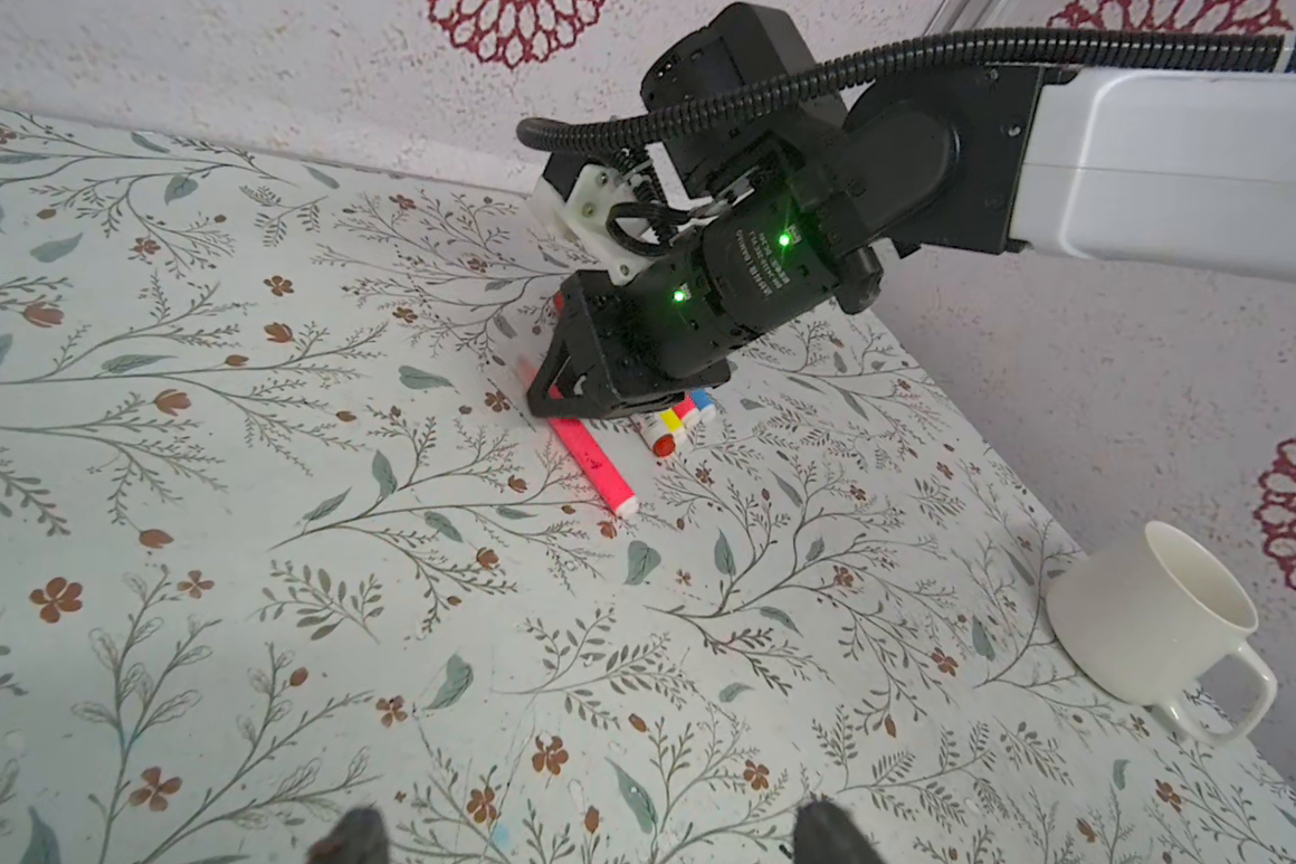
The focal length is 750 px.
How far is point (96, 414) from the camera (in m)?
0.338
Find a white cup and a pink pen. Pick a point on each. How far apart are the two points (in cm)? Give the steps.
White cup: at (1150, 611), depth: about 48.5 cm
Pink pen: at (621, 500), depth: about 43.1 cm
Difference in the image plane: about 35.3 cm
Depth difference = 48.5 - 43.1 = 5.4 cm
Total distance = sqrt(difference in the image plane^2 + depth difference^2) = sqrt(35.3^2 + 5.4^2) = 35.7 cm
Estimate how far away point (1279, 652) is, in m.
0.582
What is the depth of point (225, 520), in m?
0.330
